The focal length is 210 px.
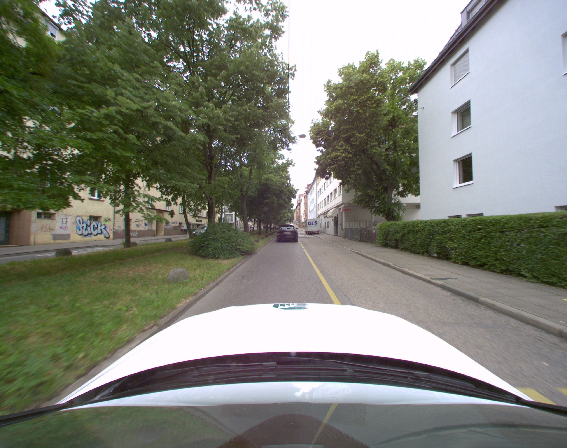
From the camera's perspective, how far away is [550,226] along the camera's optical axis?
5.05 meters

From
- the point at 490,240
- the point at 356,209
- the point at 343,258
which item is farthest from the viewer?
the point at 356,209

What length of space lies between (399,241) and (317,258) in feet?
18.5

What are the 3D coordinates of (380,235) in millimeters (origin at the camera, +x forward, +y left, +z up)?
(15738, -6865, -939)

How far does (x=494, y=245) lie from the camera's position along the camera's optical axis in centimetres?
649

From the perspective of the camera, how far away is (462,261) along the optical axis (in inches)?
304

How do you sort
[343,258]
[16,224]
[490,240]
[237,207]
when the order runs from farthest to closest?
[237,207], [16,224], [343,258], [490,240]

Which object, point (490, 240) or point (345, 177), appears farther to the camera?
point (345, 177)

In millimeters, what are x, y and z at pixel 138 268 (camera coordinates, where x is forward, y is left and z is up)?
(6153, 4330, -1299)

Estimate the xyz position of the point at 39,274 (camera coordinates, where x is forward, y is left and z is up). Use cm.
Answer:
(527, 617, -126)

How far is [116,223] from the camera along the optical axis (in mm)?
22750

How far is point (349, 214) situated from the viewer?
27585 mm

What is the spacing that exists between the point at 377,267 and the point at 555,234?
4334mm

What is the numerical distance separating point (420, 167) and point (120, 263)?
17.4m

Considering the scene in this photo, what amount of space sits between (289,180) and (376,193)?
1337 cm

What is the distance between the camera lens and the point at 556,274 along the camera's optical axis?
4961mm

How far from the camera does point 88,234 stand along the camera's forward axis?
19.6 meters

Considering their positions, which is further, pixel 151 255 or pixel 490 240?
pixel 151 255

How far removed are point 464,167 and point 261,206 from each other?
708 inches

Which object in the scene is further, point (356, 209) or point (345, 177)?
point (356, 209)

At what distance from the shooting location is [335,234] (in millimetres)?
30077

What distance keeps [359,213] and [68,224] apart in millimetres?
29479

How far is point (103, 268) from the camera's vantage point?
5.88 meters
